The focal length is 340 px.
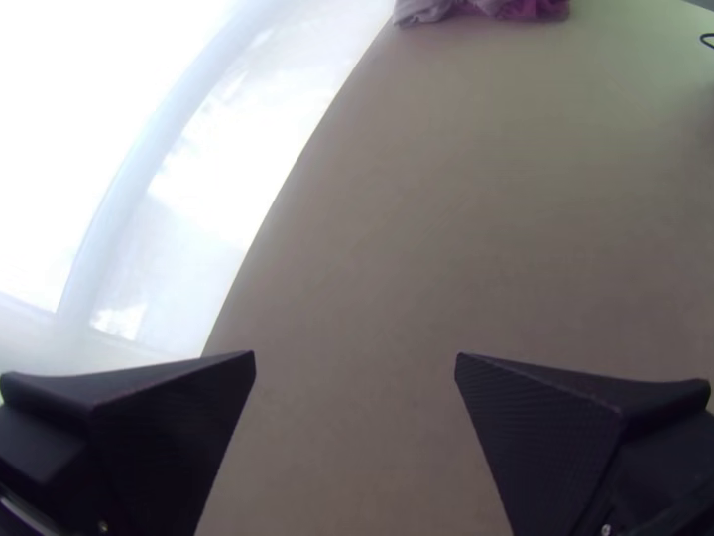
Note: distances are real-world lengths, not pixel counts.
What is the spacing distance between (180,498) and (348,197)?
1.320ft

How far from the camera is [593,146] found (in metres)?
0.288

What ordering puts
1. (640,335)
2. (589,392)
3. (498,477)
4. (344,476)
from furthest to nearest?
(344,476) > (640,335) > (498,477) > (589,392)

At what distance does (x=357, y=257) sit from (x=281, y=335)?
132 mm

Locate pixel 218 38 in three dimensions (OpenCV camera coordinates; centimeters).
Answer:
(-23.5, -39.5, 45.6)

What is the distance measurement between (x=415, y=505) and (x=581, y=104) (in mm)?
464

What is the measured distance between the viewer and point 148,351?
50.7 centimetres

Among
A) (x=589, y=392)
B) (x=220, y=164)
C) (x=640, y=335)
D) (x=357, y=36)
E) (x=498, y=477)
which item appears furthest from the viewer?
(x=357, y=36)

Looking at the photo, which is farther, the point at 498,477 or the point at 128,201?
the point at 128,201

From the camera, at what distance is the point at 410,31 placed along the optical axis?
0.531 m

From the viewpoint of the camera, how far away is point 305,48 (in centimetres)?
58.2

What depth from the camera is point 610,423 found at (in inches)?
1.61

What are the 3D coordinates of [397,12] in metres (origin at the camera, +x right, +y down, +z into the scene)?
(0.079, -0.496, 0.527)

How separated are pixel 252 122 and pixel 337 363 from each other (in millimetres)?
446

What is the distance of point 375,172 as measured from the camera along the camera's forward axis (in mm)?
426

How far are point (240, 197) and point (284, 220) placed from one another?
0.151 m

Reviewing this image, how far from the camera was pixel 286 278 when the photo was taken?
1.418 ft

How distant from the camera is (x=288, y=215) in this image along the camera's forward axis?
0.478m

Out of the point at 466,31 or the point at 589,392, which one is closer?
the point at 589,392

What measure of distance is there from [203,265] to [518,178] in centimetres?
49.8

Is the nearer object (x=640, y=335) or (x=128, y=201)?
(x=640, y=335)

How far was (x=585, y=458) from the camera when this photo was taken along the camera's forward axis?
0.045 meters

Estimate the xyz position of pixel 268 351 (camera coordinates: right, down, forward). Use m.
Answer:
(-0.109, 0.102, 0.401)
